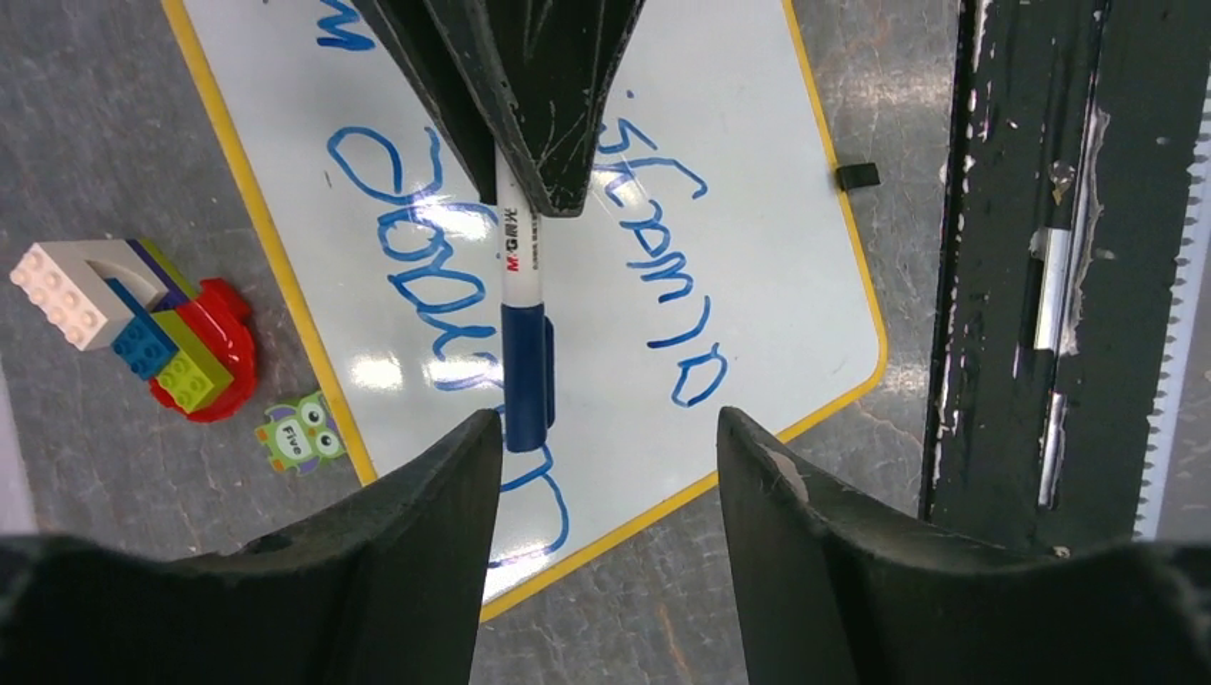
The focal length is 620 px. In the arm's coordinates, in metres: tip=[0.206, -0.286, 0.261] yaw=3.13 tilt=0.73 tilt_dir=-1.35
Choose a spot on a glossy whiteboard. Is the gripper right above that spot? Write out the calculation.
Glossy whiteboard: pixel (713, 313)
Where the gripper would land: (670, 335)
Offset right in the image ≈ 0.018 m
Offset up in the image ≈ 0.008 m
Image right, in the arm's axes = (cos(yaw), sin(yaw)) = (cos(3.13), sin(3.13)) = (-1.000, 0.012)
Image up, in the arm's axes = (-sin(yaw), cos(yaw)) = (-0.012, -1.000)
Move = offset right × image right + offset up × image up = 0.018 × (-1.000, 0.012) + 0.008 × (-0.012, -1.000) = (-0.018, -0.008) m
New position = tip + move = (0.206, -0.286) + (-0.018, -0.008) = (0.188, -0.294) m
Length of the move = √((-0.018)² + (-0.008)²) = 0.01970 m
Lined up (within 0.02 m)? 0.01970 < 0.02, so yes
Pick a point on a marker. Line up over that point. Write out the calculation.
Marker: pixel (527, 334)
Where the gripper would land: (670, 335)
Offset right in the image ≈ -0.020 m
Offset up in the image ≈ 0.021 m
Image right, in the arm's axes = (cos(yaw), sin(yaw)) = (cos(3.13), sin(3.13)) = (-1.000, 0.012)
Image up, in the arm's axes = (-sin(yaw), cos(yaw)) = (-0.012, -1.000)
Move = offset right × image right + offset up × image up = -0.020 × (-1.000, 0.012) + 0.021 × (-0.012, -1.000) = (0.020, -0.021) m
New position = tip + move = (0.206, -0.286) + (0.020, -0.021) = (0.226, -0.307) m
Length of the move = √(0.020² + (-0.021)²) = 0.029 m
Lined up to begin with (within 0.02 m)? 0.029 ≥ 0.02, so no
